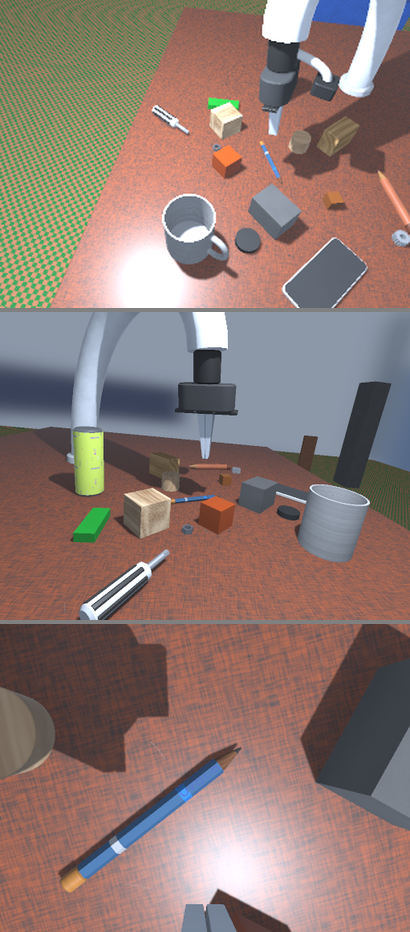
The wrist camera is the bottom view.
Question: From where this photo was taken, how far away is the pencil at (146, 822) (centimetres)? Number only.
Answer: 19.9

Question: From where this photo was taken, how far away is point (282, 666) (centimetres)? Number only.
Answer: 21.1

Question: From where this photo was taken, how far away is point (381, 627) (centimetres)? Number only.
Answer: 21.7

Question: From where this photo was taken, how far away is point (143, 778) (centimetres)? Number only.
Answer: 20.5

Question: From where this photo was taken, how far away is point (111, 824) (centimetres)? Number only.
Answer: 20.5

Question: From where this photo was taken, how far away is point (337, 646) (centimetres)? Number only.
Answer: 21.4

